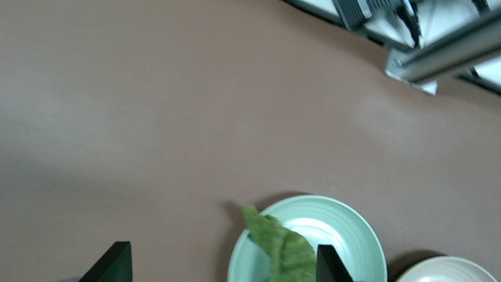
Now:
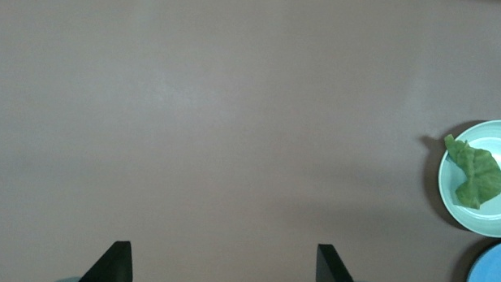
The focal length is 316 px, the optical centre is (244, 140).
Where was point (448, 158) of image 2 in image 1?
[251, 239]
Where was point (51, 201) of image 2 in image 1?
out of view
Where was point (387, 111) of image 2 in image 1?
[185, 157]
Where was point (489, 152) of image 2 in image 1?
[304, 238]
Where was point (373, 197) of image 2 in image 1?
[138, 280]
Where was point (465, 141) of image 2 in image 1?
[276, 219]
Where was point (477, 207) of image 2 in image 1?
out of view
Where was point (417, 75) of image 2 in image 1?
[235, 116]
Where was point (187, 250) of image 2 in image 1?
out of view
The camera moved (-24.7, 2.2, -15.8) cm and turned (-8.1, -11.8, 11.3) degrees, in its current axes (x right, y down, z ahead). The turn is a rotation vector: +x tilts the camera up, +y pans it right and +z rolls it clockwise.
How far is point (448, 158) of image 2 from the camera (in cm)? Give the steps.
Same point in image 1: (251, 239)
Lens distortion: small
Without the rotation = (251, 239) rotated by (8.1, 11.8, -11.3) degrees = (331, 184)
Disparity in x = 331 - 448 = -117 px
Pixels from centre = 331 - 244 = 87 px
Depth = (focal length * move right - pixels from centre * move ahead) / disparity = (316 * (-24.7) - 87 * (-15.8)) / (-117) = (-7805.2 - (-1374.6)) / (-117) = -6430.6 / (-117) = 55.0 cm
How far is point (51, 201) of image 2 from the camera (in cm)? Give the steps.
Same point in image 1: out of view, so can't triangulate
Depth by eye ≈ 60.1 cm
